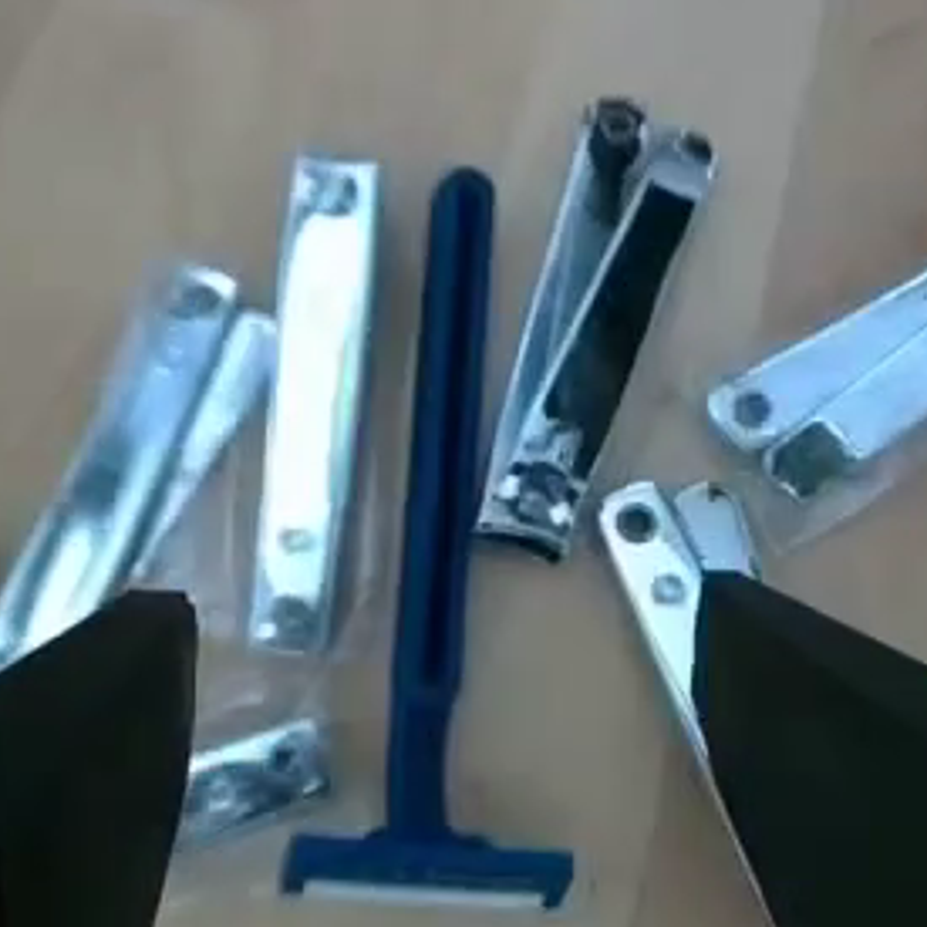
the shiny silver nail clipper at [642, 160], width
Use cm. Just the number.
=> 1.8
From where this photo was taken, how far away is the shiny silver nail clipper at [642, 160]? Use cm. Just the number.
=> 18.0
